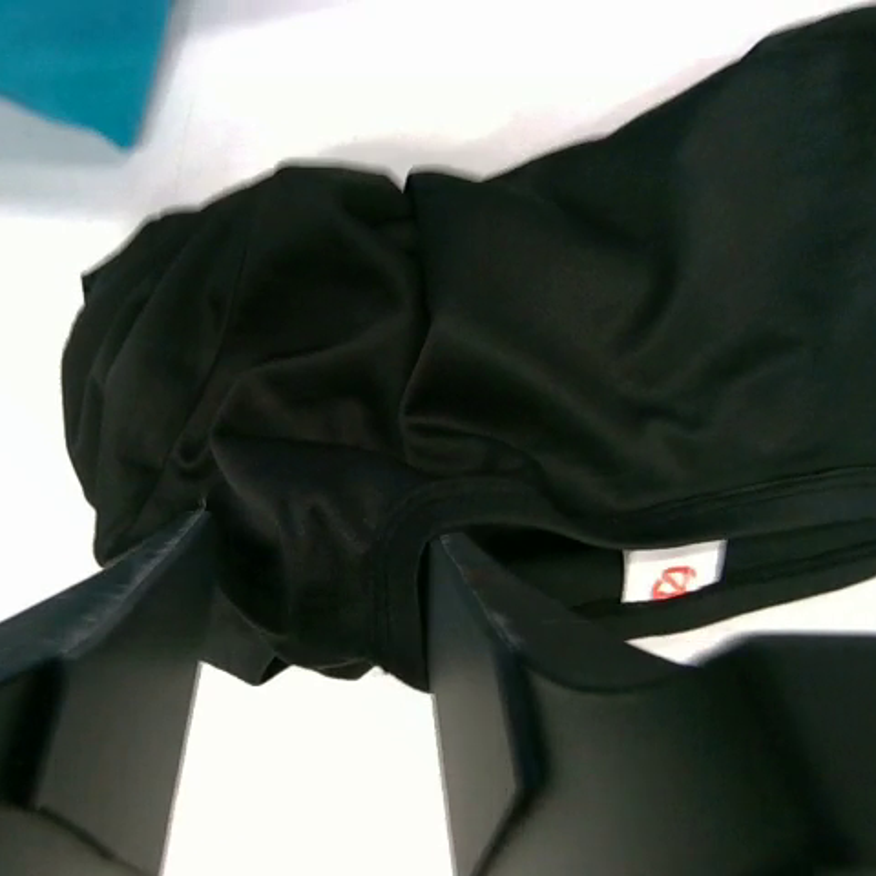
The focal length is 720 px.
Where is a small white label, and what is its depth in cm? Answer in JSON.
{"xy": [668, 573], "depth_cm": 21.0}
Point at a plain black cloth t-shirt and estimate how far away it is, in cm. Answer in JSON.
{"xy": [652, 336], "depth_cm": 19.8}
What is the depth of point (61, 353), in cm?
26.6
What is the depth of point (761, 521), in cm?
20.5
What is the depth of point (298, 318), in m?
0.208
